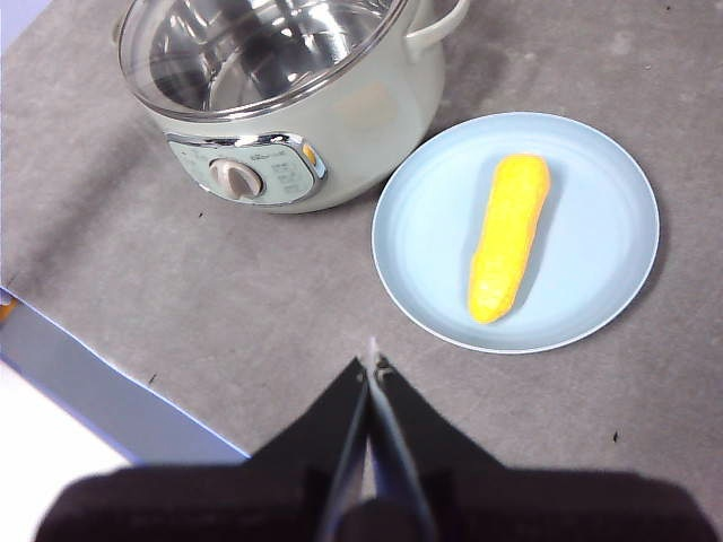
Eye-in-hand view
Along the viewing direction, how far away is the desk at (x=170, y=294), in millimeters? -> 452 millimetres
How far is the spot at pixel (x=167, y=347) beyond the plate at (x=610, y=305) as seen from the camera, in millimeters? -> 92 millimetres
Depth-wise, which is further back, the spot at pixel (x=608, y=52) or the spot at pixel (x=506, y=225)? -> The spot at pixel (x=608, y=52)
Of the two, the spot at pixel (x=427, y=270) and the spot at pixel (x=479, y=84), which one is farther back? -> The spot at pixel (x=479, y=84)
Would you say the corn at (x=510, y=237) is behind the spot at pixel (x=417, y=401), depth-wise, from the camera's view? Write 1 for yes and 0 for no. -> 1
